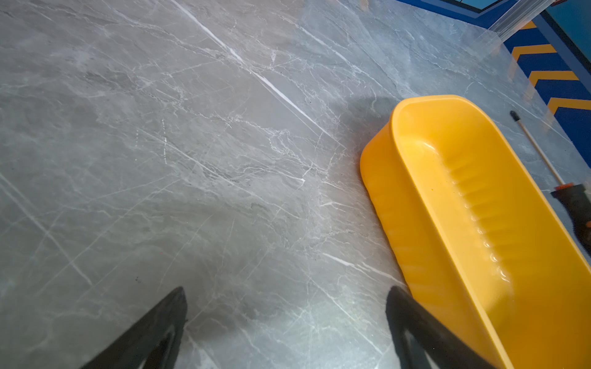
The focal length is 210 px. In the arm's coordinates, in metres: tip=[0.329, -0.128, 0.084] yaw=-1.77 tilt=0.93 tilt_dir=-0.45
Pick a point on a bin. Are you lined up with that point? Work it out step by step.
Bin: at (464, 198)
Going straight down, the gripper lands at: (257, 294)
Offset right in the image ≈ 0.257 m
Offset up in the image ≈ 0.096 m
Image right, in the arm's axes = (cos(yaw), sin(yaw)) = (cos(-1.77), sin(-1.77)) = (-0.198, -0.980)
Image up, in the arm's axes = (-sin(yaw), cos(yaw)) = (0.980, -0.198)
Move = offset right × image right + offset up × image up = 0.257 × (-0.198, -0.980) + 0.096 × (0.980, -0.198) = (0.043, -0.271) m
Target = tip + move = (0.329, -0.128) + (0.043, -0.271) = (0.372, -0.399) m
Distance to move = √(0.043² + (-0.271)²) = 0.274 m
Lined up (within 0.02 m)? 0.274 ≥ 0.02, so no
